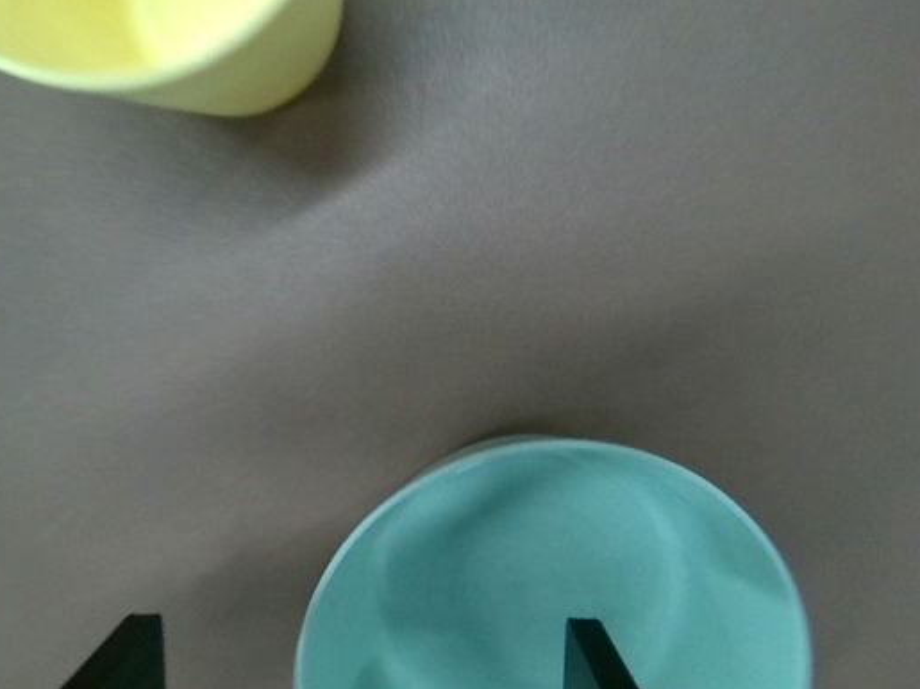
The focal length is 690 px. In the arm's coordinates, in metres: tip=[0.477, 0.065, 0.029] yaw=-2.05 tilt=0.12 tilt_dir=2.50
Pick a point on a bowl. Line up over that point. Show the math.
Bowl: pixel (549, 614)
Spot straight below the gripper: (376, 567)
Gap right in the picture: about 0.050 m
Gap up in the picture: about -0.018 m
Picture right, in the arm's axes = (cos(yaw), sin(yaw)) = (cos(-2.05), sin(-2.05)) = (-0.461, -0.887)
Picture up, in the arm's axes = (-sin(yaw), cos(yaw)) = (0.887, -0.461)
Move = gap right * picture right + gap up * picture up = 0.050 * (-0.461, -0.887) + (-0.018) * (0.887, -0.461) = (-0.039, -0.036) m
Goal = tip + move = (0.477, 0.065) + (-0.039, -0.036) = (0.438, 0.029) m
Distance to move = sqrt((-0.039)^2 + (-0.036)^2) = 0.053 m
Lined up already (within 0.02 m)? 0.053 >= 0.02, so no
